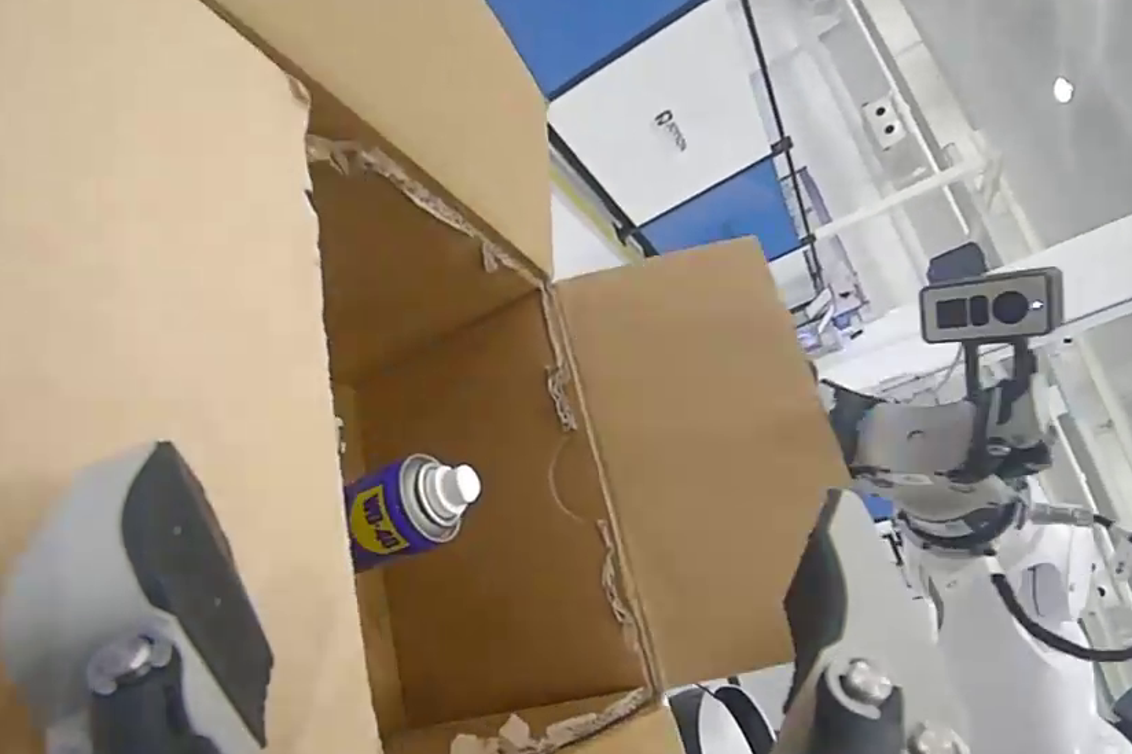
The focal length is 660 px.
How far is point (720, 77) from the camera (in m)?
3.049
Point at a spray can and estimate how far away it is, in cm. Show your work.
Location: (412, 518)
Edge pixels: (395, 460), (426, 551)
Size in the image = √((426 - 395)² + (551 - 460)²) = 96 px
Real size ≈ 4.5 cm
Distance = focal length · real size / size in the image = 660 · 4.5 / 96 = 30.9 cm
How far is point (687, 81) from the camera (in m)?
3.038
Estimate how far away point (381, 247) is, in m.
0.306
